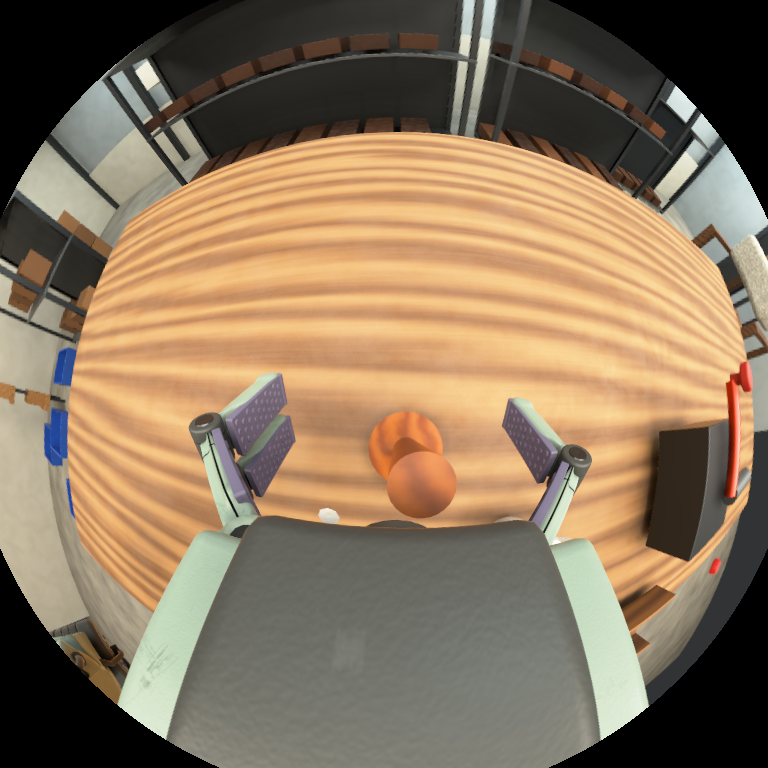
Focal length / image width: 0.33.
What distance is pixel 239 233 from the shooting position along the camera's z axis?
0.971ft

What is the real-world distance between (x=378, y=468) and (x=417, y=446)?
0.133 meters

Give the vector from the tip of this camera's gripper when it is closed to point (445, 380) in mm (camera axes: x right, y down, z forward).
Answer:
(53, -18, 108)

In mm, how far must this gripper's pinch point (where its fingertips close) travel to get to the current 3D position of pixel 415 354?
125

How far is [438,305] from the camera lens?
25.4cm

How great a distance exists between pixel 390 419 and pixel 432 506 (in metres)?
0.155

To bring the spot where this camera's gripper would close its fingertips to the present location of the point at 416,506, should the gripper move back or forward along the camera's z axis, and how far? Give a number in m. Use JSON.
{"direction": "back", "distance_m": 0.060}

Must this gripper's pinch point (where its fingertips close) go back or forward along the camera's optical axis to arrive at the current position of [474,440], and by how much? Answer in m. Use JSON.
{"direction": "forward", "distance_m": 0.096}

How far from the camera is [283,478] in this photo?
23.0 centimetres

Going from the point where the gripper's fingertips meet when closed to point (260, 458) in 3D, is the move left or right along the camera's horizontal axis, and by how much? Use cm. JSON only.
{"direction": "left", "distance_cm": 6.3}

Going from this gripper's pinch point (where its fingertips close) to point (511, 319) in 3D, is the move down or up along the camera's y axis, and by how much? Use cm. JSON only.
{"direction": "up", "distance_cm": 8.6}

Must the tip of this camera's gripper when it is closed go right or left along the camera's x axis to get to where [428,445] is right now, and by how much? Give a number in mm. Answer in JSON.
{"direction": "right", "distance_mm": 32}

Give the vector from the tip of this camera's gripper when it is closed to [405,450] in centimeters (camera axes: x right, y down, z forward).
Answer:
(0.1, 1.0, -4.0)

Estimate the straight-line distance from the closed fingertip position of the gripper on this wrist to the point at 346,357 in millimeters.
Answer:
132

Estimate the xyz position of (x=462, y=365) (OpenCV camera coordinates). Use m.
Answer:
(0.078, -0.018, 0.241)

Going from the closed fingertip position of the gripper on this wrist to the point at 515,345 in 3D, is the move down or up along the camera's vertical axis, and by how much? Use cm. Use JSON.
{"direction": "up", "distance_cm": 5.6}

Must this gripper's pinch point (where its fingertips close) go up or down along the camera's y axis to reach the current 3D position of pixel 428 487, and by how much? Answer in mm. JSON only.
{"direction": "down", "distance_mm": 17}

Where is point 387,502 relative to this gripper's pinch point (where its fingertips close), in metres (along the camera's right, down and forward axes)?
(-0.004, 0.098, 0.090)

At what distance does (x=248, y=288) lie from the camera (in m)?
0.273
